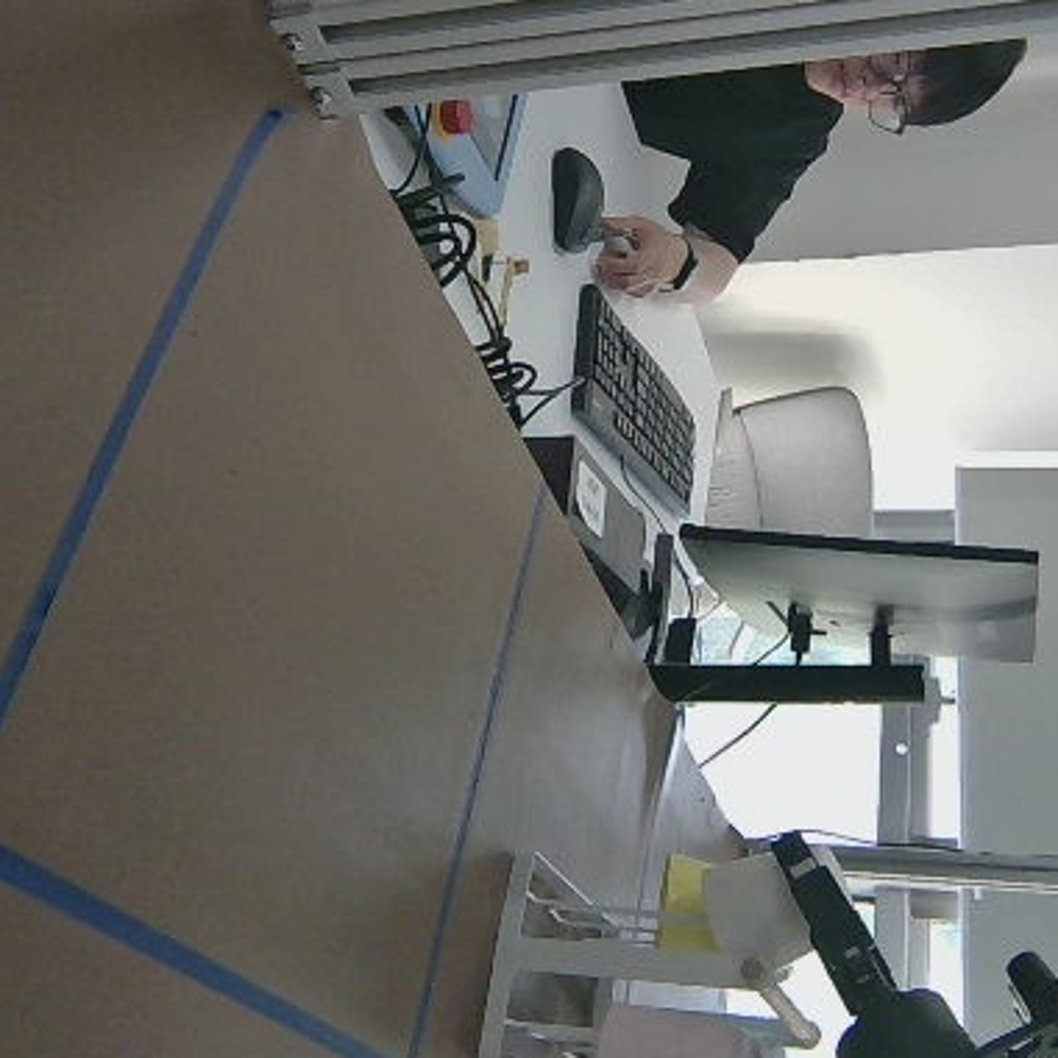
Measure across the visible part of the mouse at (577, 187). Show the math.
Real size ≈ 9.9 cm
Edge pixels: (577, 151), (577, 251)
Apparent size = 251 - 151 = 100 px
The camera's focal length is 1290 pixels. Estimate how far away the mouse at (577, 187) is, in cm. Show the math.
Distance = focal length · real size / apparent size = 1290 · 9.9 / 100 = 127.7 cm
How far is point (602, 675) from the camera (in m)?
1.064
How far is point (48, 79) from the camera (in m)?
0.470
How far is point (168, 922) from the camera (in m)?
0.518
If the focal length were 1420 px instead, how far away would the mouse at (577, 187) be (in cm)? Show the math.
Distance = focal length · real size / apparent size = 1420 · 9.9 / 100 = 140.6 cm
